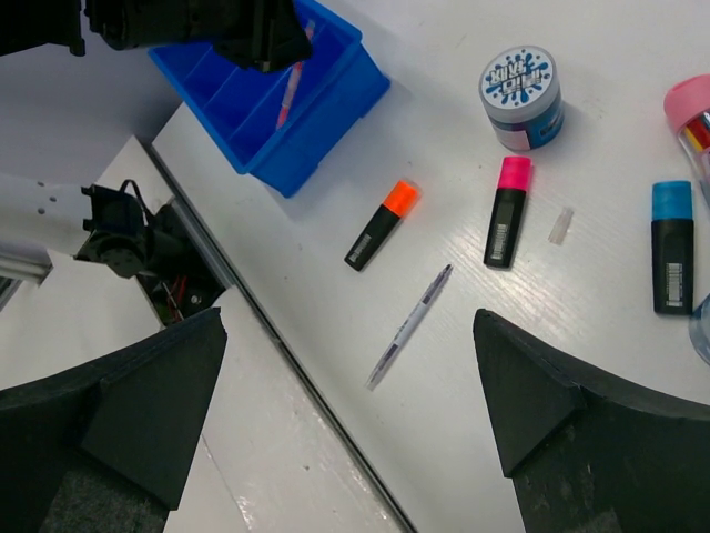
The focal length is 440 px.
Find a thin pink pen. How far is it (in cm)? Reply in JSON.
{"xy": [294, 78], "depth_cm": 45.4}
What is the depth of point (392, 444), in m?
0.41
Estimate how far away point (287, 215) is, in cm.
54.2
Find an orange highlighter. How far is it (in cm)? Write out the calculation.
Position in the image: (401, 200)
Opposite edges: (350, 266), (412, 185)
Span in the image = √((412 - 350)² + (266 - 185)²) = 102 px
True span ≈ 10.7 cm
Distance = focal length × true span / span in the image = 440 × 10.7 / 102 = 46.2 cm
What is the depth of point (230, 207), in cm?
59.8
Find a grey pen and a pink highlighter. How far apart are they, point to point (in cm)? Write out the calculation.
Grey pen: at (415, 317), depth ≈ 42.4 cm
Pink highlighter: at (508, 204), depth ≈ 39.7 cm
Gap across the image ≈ 13.4 cm
Depth gap = 42.4 - 39.7 = 2.7 cm
Straight-line distance = √(gap across the image² + depth gap²) = √(13.4² + 2.7²) = 13.7 cm
